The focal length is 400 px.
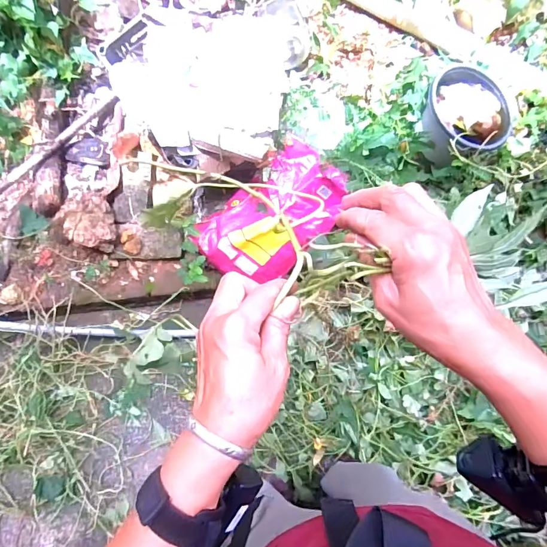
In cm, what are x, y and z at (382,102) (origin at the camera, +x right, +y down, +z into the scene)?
(33.7, -52.7, 124.1)

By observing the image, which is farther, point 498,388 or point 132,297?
point 132,297

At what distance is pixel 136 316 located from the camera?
50.64 inches

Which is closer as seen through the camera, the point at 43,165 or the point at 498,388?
the point at 498,388

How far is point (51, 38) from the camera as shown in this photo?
3.958 feet

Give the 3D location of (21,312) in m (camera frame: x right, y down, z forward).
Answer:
(-0.825, 0.126, 1.314)

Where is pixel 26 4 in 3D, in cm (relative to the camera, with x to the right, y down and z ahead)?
(-68.0, -73.9, 110.4)

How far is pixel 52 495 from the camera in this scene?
43.72 inches

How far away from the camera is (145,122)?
131.9cm

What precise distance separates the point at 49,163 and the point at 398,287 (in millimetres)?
1287

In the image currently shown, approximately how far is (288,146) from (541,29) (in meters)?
0.899

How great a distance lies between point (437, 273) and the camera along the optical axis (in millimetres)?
256

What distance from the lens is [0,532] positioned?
1.116 metres

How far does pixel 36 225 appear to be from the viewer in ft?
4.324

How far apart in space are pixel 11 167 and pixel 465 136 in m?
1.368

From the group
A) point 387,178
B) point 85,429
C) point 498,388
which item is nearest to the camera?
point 498,388

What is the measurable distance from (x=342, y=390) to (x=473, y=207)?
2.209 feet

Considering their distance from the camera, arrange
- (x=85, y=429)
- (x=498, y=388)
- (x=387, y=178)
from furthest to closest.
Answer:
(x=85, y=429) > (x=387, y=178) > (x=498, y=388)

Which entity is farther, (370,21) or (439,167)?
(370,21)

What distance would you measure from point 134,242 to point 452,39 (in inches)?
49.00

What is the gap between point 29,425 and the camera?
1142 mm

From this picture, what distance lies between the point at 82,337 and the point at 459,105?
127.8cm

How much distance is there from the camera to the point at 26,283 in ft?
4.200
